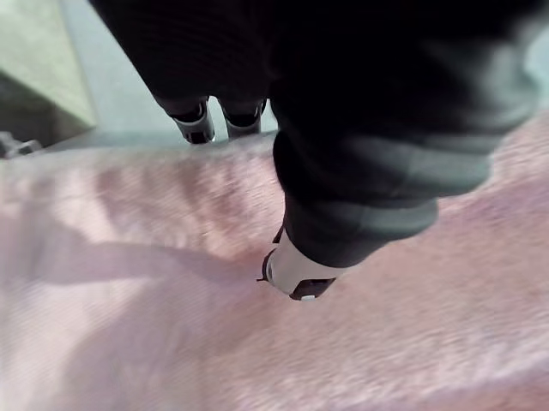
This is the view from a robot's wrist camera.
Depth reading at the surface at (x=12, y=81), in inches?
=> 3.1in
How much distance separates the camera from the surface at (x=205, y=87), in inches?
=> 3.2in
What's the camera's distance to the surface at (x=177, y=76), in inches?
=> 2.9in
